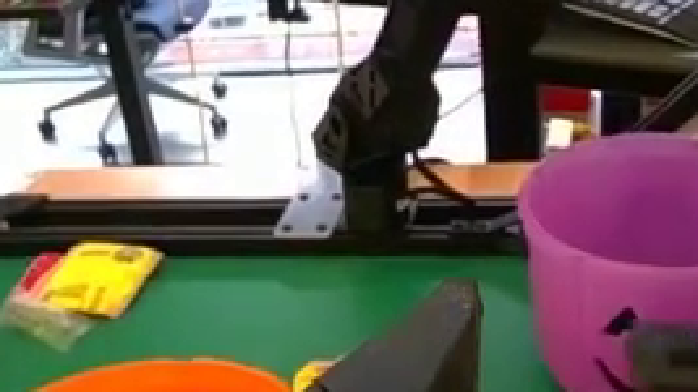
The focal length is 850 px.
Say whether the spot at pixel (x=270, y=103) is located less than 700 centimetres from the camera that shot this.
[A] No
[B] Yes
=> B
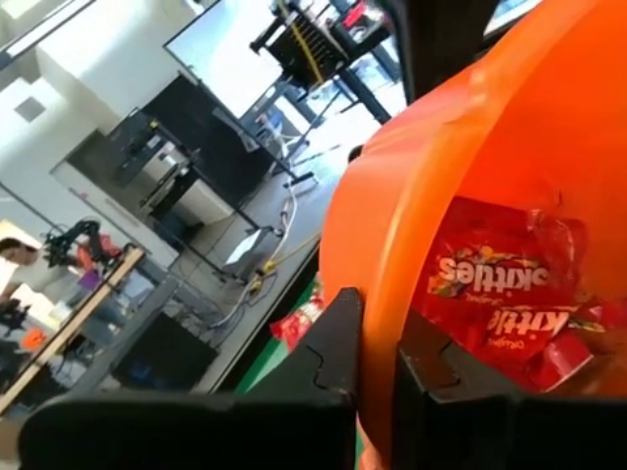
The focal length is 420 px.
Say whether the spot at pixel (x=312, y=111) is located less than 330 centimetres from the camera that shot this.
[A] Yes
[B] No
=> B
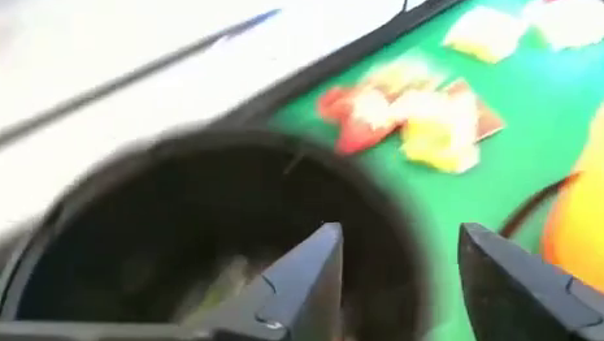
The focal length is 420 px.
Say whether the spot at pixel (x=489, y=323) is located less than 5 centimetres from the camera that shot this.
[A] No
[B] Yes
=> A
